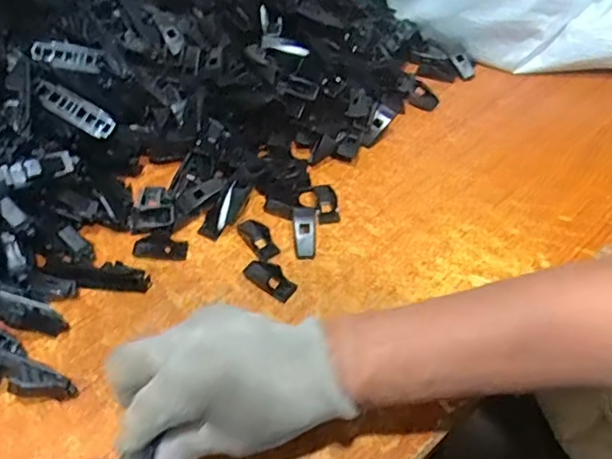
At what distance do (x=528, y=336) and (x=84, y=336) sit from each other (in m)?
0.291

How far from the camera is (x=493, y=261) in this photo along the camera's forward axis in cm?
44.5

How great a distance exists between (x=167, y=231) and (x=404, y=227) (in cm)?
19.3

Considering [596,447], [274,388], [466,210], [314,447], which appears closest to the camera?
[274,388]

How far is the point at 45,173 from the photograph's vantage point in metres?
0.410

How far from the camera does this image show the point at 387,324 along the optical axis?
311mm

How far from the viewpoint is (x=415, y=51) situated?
60.2 centimetres

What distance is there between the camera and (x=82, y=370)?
0.378 m

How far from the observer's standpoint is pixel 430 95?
1.864 feet

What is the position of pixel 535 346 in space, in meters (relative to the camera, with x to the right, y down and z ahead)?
(0.122, 0.062, 0.299)

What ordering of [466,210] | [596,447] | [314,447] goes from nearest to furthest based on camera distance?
[314,447] → [596,447] → [466,210]

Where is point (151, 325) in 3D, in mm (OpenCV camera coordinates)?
(-111, 69, 403)

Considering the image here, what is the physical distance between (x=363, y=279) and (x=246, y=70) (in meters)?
0.215

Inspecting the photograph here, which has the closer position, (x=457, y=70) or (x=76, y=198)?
(x=76, y=198)

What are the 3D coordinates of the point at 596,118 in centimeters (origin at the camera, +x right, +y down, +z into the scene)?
(30.2, -11.6, 58.2)

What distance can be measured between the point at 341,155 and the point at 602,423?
11.38 inches

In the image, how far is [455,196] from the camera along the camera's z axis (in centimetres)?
49.2

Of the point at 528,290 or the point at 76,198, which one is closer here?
the point at 528,290

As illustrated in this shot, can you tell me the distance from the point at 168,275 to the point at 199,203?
6.7cm

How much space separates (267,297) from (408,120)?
0.815ft

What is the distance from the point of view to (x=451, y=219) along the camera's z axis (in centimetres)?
47.2

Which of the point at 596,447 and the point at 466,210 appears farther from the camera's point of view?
the point at 466,210

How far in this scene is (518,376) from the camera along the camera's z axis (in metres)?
0.300
